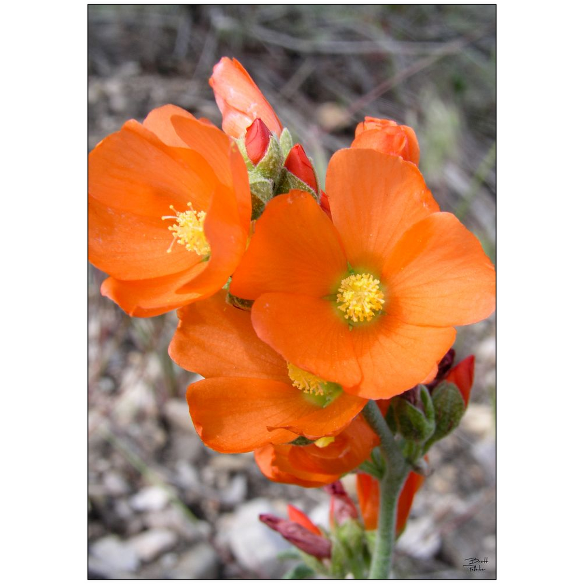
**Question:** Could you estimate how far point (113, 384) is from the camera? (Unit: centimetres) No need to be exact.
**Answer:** About 21cm

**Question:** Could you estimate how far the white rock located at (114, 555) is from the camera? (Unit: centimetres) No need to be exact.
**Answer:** About 18cm

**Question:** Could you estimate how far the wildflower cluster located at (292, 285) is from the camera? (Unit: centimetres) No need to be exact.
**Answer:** About 11cm

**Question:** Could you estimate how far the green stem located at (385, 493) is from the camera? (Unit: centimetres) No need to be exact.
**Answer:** About 13cm

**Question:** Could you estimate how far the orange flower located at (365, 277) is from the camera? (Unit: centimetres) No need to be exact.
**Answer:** About 11cm

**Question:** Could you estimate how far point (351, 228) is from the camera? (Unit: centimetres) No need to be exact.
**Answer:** About 11cm

